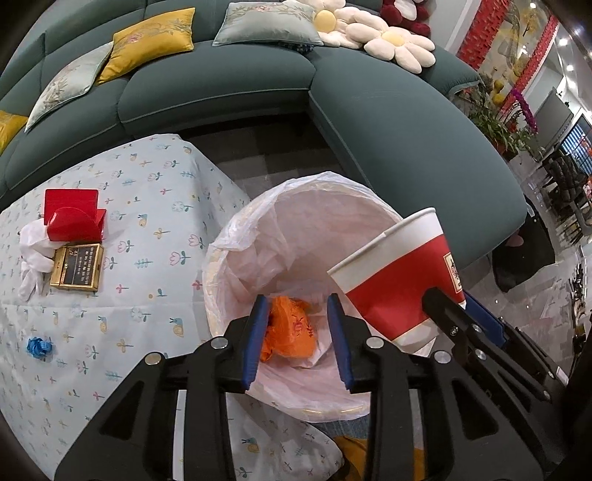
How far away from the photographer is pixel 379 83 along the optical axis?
60.9cm

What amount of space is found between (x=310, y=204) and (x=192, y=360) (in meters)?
0.23

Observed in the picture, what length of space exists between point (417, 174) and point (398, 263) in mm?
404

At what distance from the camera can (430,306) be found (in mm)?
116

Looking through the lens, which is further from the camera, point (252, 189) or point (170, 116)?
point (252, 189)

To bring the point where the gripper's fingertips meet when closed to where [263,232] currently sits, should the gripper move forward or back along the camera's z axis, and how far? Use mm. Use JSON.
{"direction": "forward", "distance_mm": 115}

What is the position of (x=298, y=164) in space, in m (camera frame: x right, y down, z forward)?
(0.008, -0.319, 0.921)

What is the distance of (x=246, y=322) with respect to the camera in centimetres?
9.5

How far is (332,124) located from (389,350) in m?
0.66

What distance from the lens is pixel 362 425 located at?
0.49 m

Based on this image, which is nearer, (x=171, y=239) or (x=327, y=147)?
(x=171, y=239)

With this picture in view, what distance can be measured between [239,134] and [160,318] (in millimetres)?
958

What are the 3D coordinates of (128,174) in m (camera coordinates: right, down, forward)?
(-0.248, -0.097, 0.259)

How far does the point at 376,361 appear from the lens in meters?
0.07

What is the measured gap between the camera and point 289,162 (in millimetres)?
917

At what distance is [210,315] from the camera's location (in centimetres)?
17.0

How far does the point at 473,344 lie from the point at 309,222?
0.794ft

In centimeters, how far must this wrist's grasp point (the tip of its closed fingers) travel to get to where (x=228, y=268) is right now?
9.9

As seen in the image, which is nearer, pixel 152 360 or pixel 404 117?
pixel 152 360

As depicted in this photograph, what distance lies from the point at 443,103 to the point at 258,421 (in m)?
1.11

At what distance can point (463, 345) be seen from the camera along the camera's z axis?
82 mm

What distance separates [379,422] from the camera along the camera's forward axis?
0.135 feet

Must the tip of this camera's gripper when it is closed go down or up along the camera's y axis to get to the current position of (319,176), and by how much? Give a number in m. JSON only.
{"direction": "up", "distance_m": 0.108}

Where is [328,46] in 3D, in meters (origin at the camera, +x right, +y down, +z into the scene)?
(0.154, -0.933, 0.797)

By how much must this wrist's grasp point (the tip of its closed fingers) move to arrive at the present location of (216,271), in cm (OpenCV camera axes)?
(-7.0, -0.7, 5.8)

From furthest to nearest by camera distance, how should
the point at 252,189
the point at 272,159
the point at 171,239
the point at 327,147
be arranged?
the point at 327,147 > the point at 272,159 > the point at 252,189 > the point at 171,239

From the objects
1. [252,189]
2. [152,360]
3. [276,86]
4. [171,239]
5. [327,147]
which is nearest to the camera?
[152,360]
